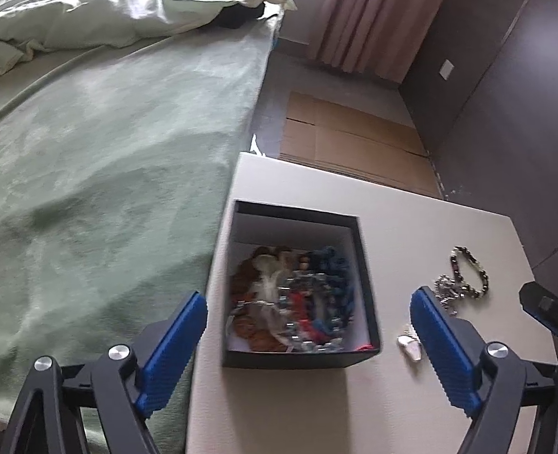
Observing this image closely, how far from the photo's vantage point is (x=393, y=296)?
10.96 inches

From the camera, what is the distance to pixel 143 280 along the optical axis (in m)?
0.231

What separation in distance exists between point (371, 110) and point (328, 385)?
1.474 m

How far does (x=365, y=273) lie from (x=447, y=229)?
8.17 inches

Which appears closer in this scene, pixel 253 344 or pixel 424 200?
pixel 253 344

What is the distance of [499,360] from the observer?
61 mm

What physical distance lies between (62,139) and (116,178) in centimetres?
12.2

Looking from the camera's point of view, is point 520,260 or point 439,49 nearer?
point 520,260

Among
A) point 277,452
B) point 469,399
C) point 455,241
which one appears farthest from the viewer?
point 455,241

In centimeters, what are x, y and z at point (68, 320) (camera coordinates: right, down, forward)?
(-17.5, 7.8, 19.3)

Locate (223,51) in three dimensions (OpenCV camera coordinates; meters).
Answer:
(-0.120, -0.347, 0.518)

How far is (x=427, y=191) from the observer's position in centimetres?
112.0

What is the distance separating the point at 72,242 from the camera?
23.5 cm

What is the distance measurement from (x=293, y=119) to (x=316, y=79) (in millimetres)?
465

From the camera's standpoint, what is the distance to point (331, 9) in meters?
1.243

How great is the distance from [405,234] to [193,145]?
0.895 feet

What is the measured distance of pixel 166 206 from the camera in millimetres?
280

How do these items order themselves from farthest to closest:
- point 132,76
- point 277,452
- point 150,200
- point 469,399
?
point 132,76 > point 150,200 > point 277,452 > point 469,399

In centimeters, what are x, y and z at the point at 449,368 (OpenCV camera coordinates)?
(5.1, 4.5, 7.4)

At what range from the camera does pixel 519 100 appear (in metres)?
0.695

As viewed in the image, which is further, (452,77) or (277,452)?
(452,77)

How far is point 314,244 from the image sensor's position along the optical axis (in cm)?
25.7

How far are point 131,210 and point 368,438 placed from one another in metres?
0.293
